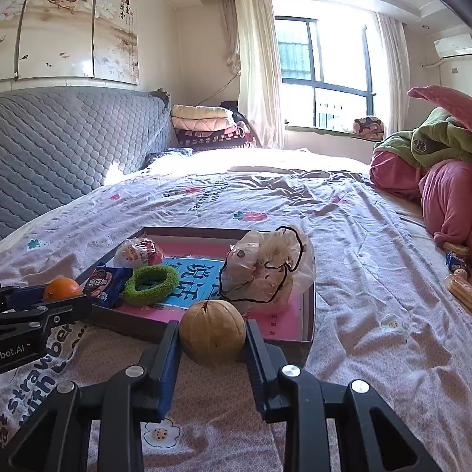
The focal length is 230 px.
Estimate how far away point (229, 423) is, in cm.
15.4
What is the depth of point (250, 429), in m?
0.149
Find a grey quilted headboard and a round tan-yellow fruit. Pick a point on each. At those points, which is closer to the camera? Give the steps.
Grey quilted headboard: pixel (100, 126), depth ≈ 94.0 cm
Round tan-yellow fruit: pixel (212, 329), depth ≈ 10.1 cm
Depths: 10.1 < 94.0
Closer: round tan-yellow fruit
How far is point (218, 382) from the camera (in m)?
0.188
